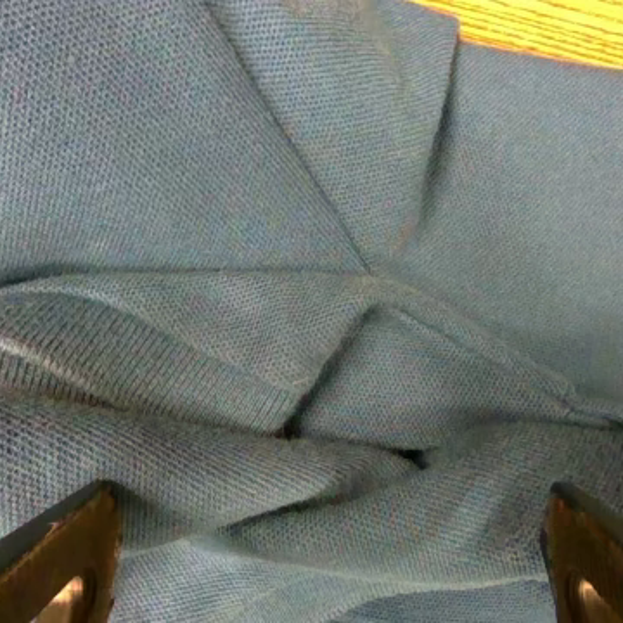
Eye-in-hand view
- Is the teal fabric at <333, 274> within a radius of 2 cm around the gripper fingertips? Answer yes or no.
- No.
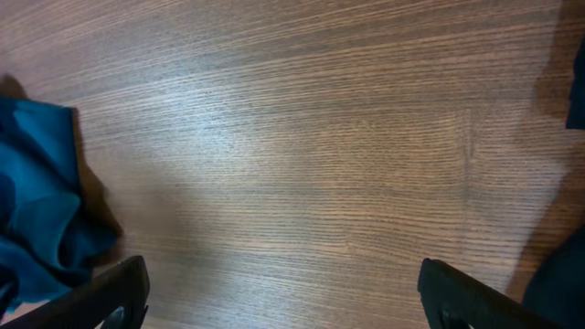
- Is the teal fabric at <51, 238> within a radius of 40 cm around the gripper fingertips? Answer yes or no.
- Yes.
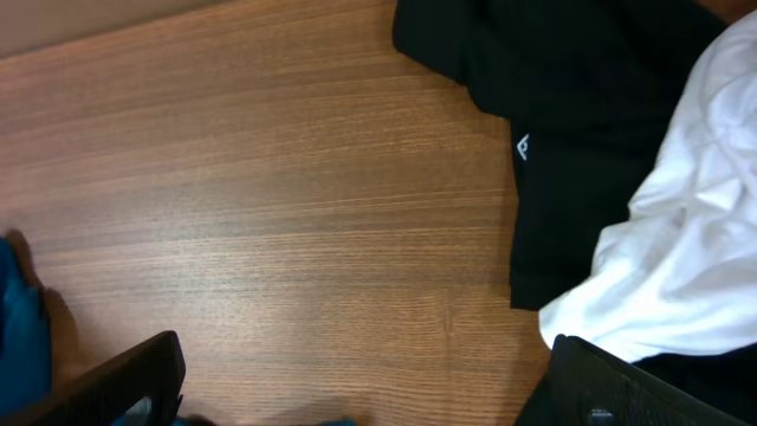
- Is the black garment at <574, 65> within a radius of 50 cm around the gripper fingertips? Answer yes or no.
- Yes.
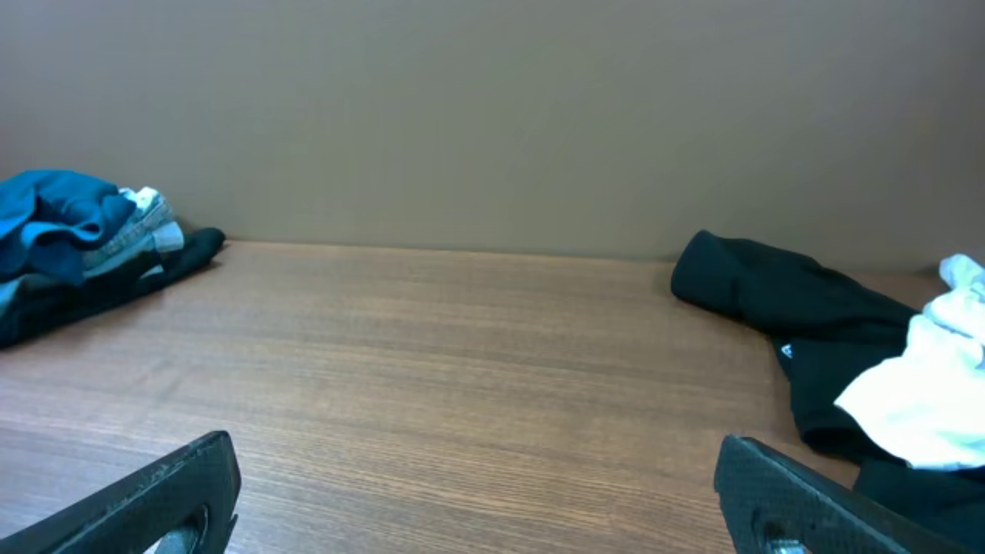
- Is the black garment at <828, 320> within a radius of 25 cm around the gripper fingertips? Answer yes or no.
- No.
